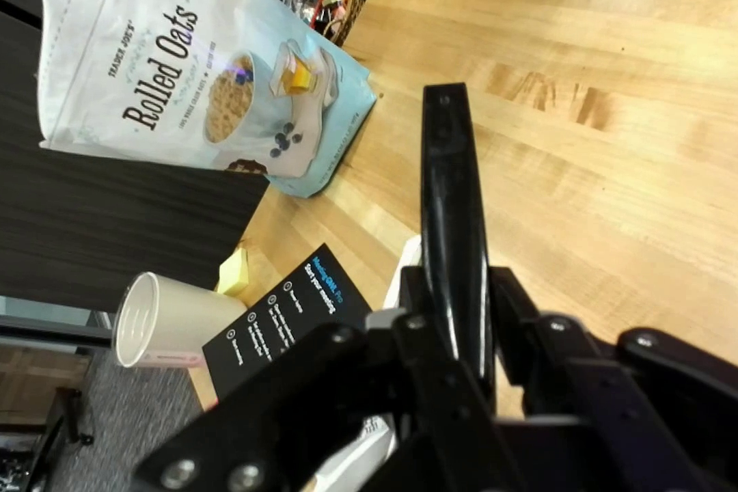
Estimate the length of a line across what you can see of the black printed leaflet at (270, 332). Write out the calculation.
True size ≈ 17.6 cm
Edges: (210, 375), (349, 278)
Size in the image = √((349 - 210)² + (375 - 278)²) = 169 px
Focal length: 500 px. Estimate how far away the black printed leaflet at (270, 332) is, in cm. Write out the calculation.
Distance = focal length × true size / size in the image = 500 × 17.6 / 169 = 52.1 cm
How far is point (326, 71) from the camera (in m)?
0.487
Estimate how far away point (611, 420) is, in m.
0.086
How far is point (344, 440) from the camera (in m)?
0.118
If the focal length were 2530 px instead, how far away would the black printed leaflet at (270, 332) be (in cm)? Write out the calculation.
Distance = focal length × true size / size in the image = 2530 × 17.6 / 169 = 263.5 cm
